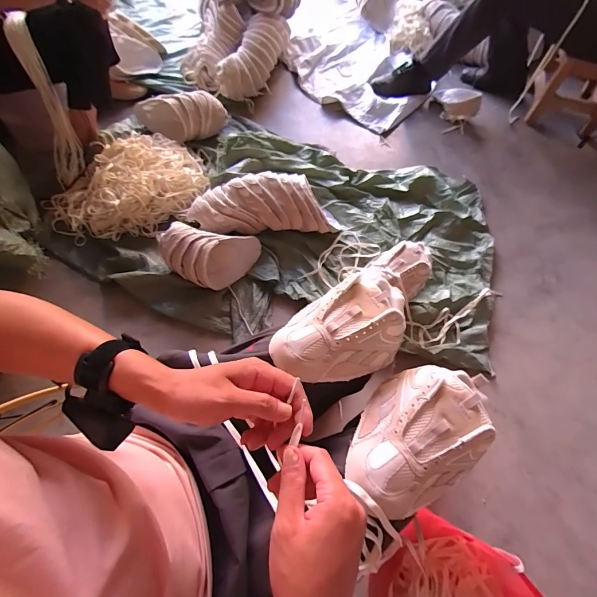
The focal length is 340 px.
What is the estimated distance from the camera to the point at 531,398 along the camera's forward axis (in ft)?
3.275

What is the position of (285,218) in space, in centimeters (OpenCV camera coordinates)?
(-4.2, -25.2, 108.3)

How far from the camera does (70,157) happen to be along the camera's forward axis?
1094 millimetres

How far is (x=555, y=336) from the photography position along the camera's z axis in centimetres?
109.9

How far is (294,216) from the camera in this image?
42.57 inches

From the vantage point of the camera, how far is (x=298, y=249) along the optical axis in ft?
3.589

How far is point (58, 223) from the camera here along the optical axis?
1041mm

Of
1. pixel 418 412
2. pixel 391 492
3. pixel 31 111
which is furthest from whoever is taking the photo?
pixel 31 111

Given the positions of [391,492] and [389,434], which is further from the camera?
[389,434]

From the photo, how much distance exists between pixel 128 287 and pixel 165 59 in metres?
1.036

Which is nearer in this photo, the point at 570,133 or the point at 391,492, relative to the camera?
the point at 391,492

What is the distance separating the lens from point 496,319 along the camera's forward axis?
43.28 inches

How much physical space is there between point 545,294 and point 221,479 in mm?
1223

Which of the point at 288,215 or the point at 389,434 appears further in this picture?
the point at 288,215

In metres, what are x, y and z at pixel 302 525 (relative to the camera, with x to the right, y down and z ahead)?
(0.003, 0.171, 0.258)

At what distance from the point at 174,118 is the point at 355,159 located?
68.1cm

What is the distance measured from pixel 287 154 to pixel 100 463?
1115 millimetres

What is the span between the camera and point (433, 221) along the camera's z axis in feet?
3.820

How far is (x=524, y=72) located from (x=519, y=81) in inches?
1.40

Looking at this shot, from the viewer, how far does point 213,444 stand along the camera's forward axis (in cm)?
43.6

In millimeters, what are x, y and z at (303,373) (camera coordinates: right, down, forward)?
(7, 102, 471)

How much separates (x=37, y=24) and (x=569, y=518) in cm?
182.9

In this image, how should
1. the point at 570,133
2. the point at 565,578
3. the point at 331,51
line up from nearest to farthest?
the point at 565,578 → the point at 570,133 → the point at 331,51
